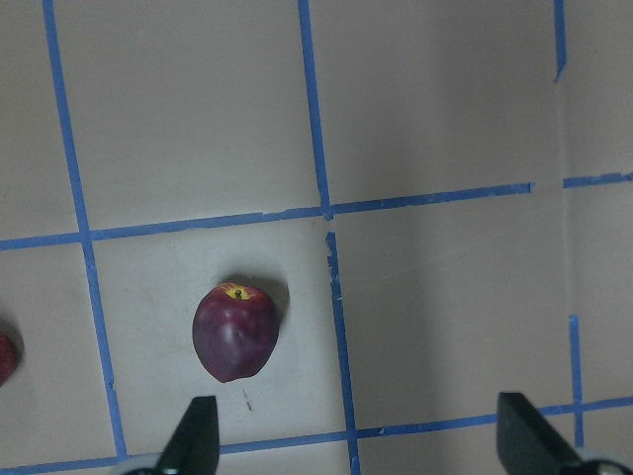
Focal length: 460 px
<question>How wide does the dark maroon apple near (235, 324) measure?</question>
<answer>7.6 cm</answer>
